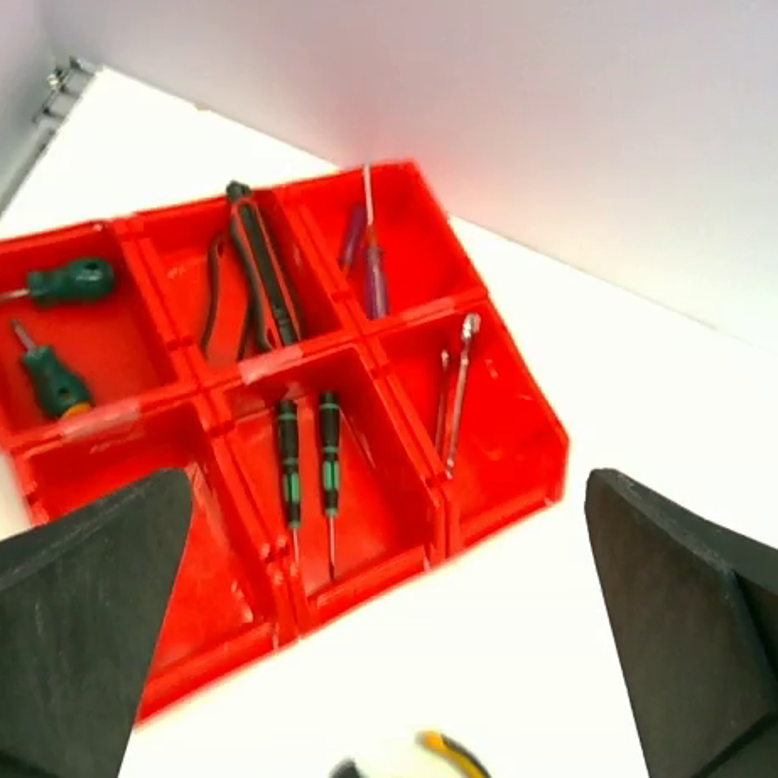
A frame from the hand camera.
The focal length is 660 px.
Should the gripper head left in the camera's view if it wants to get sideways closer to the silver wrench at pixel <471, 323>?

no

Which gripper side, right or left, should face the screwdriver at pixel <63, 395> for a sideways push, as the camera sees it?

left

If the wrist rolled 180 degrees so the camera is upside down, would the silver wrench at pixel <471, 323> show up to the right or left of the screwdriver at pixel <63, 395>?

left

If you index the photo as a matrix with rows counted from the top, does the screwdriver at pixel <63, 395> sit in a later row than the pliers at pixel <434, 741>?

no

